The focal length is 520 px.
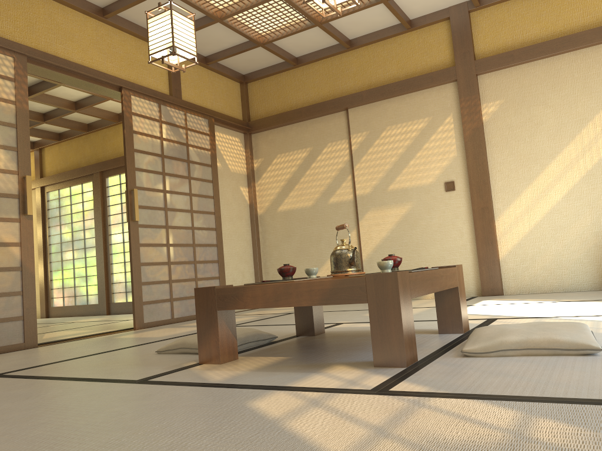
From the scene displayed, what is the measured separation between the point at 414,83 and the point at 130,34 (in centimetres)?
297

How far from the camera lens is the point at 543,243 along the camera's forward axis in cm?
494

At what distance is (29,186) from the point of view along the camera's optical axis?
393cm

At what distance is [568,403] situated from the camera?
1.29 metres

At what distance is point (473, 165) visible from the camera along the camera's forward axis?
17.1 ft

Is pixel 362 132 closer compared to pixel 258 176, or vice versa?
pixel 362 132

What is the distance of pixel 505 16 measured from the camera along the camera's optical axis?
5.19 meters

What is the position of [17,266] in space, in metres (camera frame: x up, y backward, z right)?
(-0.30, -3.83, -2.08)

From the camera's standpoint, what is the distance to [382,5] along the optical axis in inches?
207

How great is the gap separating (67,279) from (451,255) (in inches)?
247

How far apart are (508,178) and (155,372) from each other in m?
4.06

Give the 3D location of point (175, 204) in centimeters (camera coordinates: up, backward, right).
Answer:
(21, -533, -128)

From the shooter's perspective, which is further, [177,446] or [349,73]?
[349,73]

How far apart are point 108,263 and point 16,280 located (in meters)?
4.29

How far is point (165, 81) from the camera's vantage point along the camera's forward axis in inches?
219

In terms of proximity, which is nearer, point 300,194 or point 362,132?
point 362,132

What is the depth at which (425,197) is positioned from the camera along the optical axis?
18.2 ft

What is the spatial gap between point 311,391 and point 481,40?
473 cm

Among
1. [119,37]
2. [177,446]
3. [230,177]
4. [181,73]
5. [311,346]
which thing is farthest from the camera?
[230,177]

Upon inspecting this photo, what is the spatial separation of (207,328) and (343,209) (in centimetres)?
384

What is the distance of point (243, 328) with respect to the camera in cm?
307

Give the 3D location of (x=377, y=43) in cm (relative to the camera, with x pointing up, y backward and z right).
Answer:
(206, -588, 86)

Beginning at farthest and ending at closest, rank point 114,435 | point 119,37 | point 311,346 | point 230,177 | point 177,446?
point 230,177 > point 119,37 > point 311,346 > point 114,435 > point 177,446
